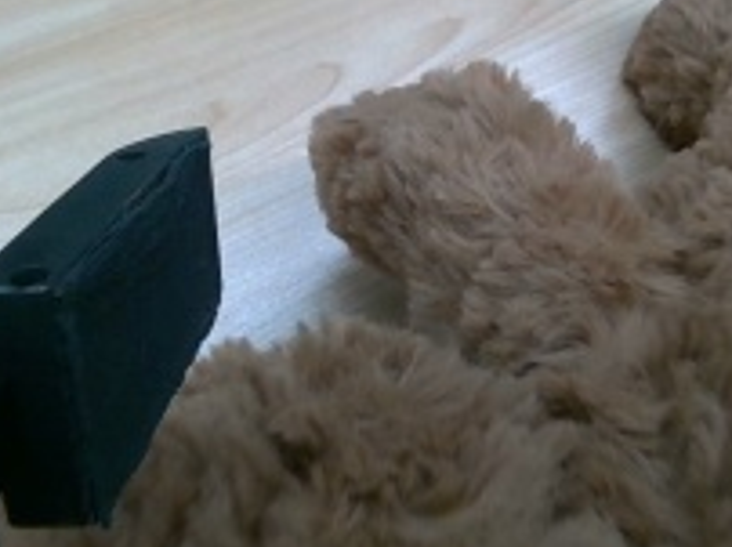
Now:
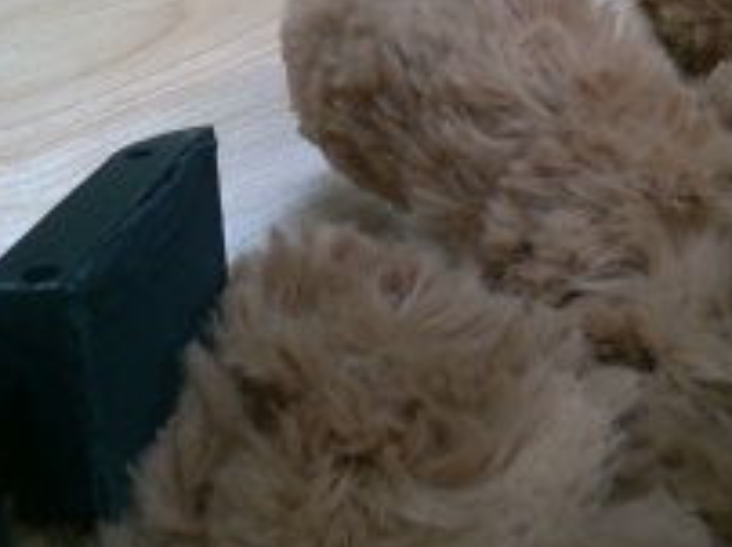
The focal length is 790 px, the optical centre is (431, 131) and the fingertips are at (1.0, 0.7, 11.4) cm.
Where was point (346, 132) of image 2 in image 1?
[361, 232]
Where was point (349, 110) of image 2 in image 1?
[362, 216]
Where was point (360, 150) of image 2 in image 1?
[372, 247]
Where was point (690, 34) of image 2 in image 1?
[666, 112]
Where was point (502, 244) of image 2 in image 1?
[476, 325]
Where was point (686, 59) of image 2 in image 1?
[666, 133]
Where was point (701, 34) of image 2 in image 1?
[674, 112]
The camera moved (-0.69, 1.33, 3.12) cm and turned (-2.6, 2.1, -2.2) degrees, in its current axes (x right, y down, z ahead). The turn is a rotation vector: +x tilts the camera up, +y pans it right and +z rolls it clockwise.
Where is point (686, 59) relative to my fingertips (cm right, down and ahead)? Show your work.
Same point in image 1: (666, 133)
Lens distortion: small
Corrected for the turn = (666, 133) rotated by (2.6, -2.1, 2.2) degrees = (635, 106)
Shift in x = 635 - 686 = -51 px
Pixels from centre = 635 - 431 = 204 px
Depth = (focal length * move right - pixels from centre * move ahead) / shift = (790 * (-0.69) - 204 * 3.12) / (-51) = (-545.1 - 636.48) / (-51) = -1181.58 / (-51) = 23.2 cm
Right of the camera = (x - centre x) * depth / focal length = (686 - 431) * 23.2 / 790 = 7.5 cm
Down from the camera = (y - centre y) * depth / focal length = (59 - 131) * 23.2 / 790 = -2.1 cm
Offset = (right, down, depth) - fingertips = (7.5, -2.1, 23.2) - (1.0, 0.7, 11.4) = (6.5, -2.8, 11.8) cm
Between the fingers? no
